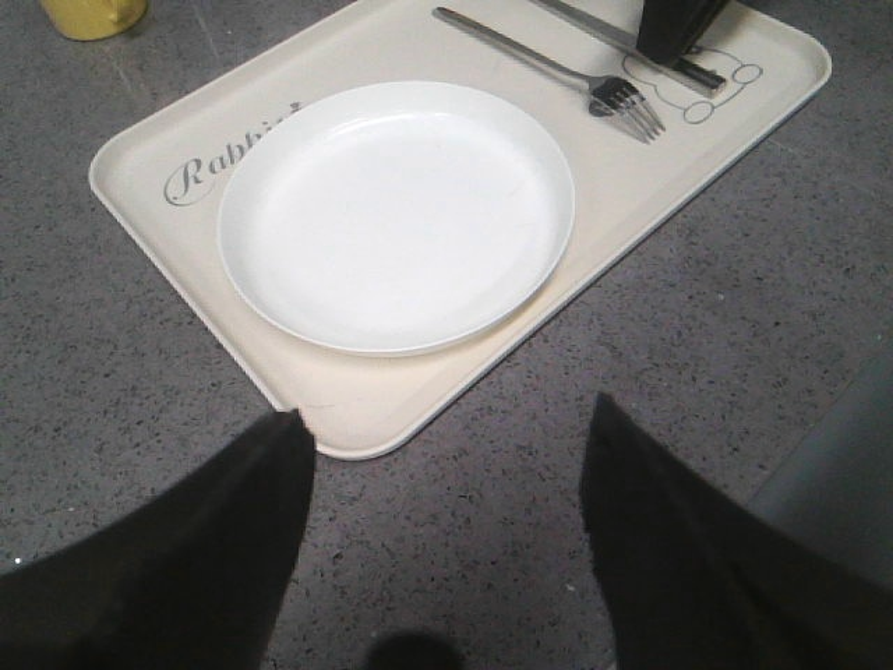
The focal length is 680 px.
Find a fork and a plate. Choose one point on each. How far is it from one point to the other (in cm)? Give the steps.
Fork: at (611, 94), depth ≈ 40.6 cm
Plate: at (401, 212), depth ≈ 37.0 cm
Difference across the image ≈ 14.3 cm
Depth difference = 40.6 − 37.0 = 3.6 cm
Distance = √(difference across the image² + depth difference²) = √(14.3² + 3.6²) = 14.7 cm
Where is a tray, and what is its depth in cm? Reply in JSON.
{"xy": [159, 175], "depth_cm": 40.2}
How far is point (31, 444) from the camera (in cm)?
31.3
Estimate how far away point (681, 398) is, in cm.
30.2
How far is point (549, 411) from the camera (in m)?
0.30
